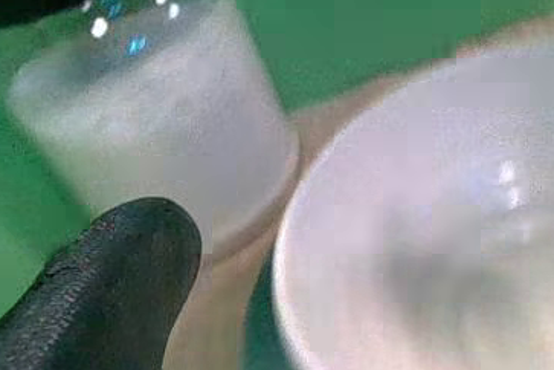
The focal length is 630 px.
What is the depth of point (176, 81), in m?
0.256
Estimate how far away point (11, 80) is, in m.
0.248
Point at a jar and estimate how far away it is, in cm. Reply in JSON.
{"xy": [145, 77], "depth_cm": 25.0}
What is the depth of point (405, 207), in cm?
22.2
